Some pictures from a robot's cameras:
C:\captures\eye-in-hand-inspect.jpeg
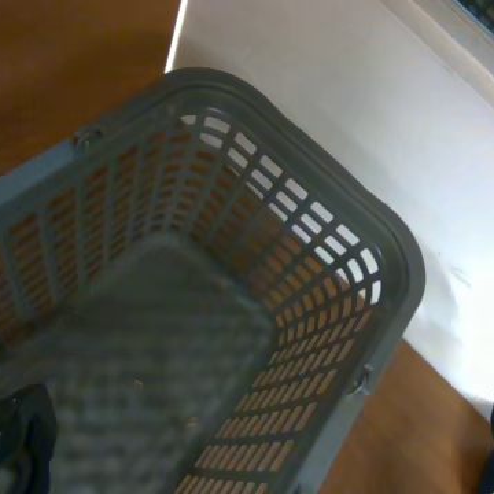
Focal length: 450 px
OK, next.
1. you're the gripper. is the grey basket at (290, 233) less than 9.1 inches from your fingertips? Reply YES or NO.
NO
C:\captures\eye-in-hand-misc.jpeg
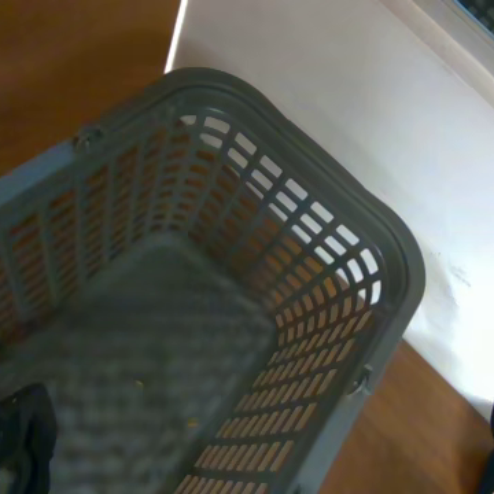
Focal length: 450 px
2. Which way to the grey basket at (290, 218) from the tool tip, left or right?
right
